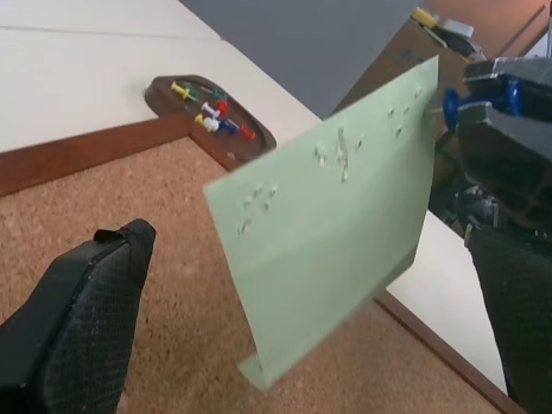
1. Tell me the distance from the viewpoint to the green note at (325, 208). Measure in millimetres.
Its depth is about 110 millimetres.
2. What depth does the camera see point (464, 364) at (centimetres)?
I'd estimate 28.0 centimetres.
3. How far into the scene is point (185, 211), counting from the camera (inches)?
8.7 inches or so.
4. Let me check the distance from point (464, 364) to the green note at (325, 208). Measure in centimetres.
It comes to 21.9 centimetres.
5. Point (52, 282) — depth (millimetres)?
Close to 71 millimetres.
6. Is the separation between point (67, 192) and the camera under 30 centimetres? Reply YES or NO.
YES.
